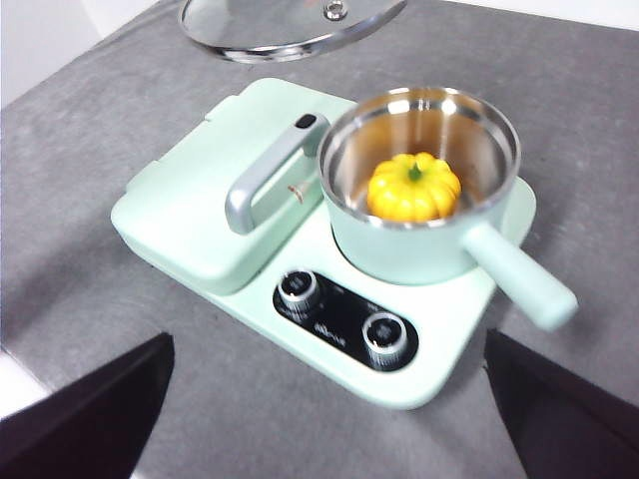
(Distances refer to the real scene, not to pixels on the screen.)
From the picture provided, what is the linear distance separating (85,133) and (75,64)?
215 mm

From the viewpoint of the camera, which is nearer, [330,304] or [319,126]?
[330,304]

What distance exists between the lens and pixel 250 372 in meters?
0.415

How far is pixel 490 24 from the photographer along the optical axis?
26.69 inches

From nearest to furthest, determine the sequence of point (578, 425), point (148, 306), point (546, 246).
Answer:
1. point (578, 425)
2. point (546, 246)
3. point (148, 306)

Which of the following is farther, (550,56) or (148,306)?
(550,56)

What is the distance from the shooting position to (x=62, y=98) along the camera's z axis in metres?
0.738

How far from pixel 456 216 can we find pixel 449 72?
1.275 ft

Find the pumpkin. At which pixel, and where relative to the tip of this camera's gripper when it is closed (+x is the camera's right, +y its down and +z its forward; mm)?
[413,187], offset (71, -72, 254)

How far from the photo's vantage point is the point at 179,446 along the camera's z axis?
385 millimetres

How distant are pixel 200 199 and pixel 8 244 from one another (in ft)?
1.014

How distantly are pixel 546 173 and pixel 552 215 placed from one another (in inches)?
2.32

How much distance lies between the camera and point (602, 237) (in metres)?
0.440

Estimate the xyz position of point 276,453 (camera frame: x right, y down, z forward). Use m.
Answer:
(-0.042, 0.177, 0.370)

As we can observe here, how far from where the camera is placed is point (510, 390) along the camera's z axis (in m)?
0.105

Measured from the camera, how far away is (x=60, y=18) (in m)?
1.289

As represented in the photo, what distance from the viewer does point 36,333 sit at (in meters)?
0.478

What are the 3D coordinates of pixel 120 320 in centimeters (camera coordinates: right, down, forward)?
(-21.5, 8.6, 47.0)
